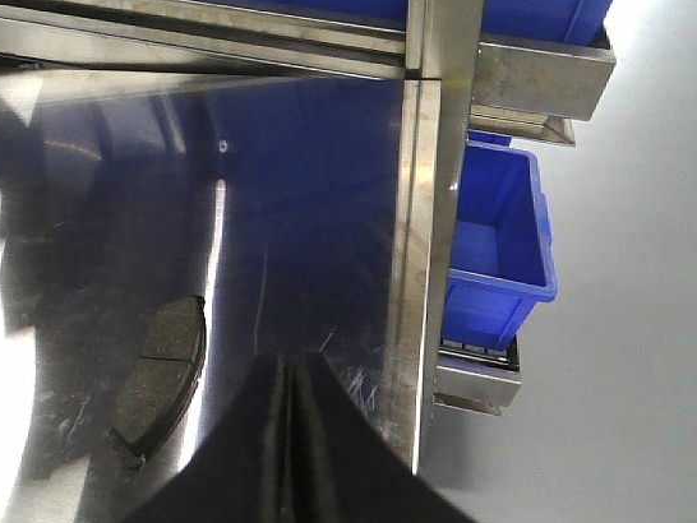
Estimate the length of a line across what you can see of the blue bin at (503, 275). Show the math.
True size: about 36.9 cm
Endpoints: (494, 348), (519, 151)
Apparent size = sqrt((519 - 494)^2 + (348 - 151)^2) = 199 px
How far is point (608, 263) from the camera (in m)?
1.43
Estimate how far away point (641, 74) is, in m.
1.94
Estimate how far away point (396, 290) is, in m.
0.41
